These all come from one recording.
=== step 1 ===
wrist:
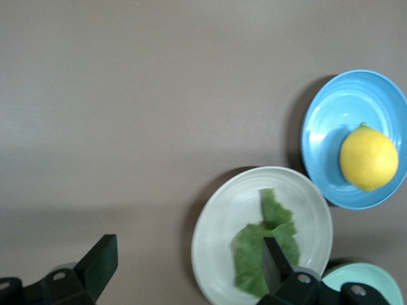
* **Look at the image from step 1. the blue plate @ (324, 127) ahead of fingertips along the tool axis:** 19.7 cm
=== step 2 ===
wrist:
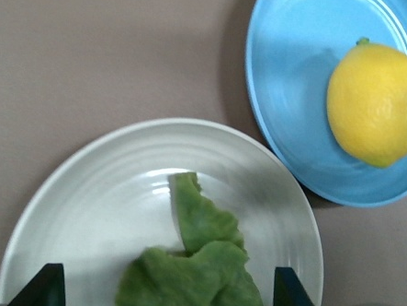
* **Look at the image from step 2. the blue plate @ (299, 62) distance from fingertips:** 18.7 cm
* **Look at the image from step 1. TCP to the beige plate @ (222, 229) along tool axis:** 15.1 cm
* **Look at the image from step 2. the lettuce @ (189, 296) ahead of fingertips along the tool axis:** 4.5 cm
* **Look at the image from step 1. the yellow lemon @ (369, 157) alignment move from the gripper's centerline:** 21.8 cm to the right, 4.6 cm up
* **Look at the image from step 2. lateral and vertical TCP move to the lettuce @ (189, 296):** 0.9 cm to the right, 3.0 cm down
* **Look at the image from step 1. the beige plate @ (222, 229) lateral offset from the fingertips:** 3.3 cm to the right
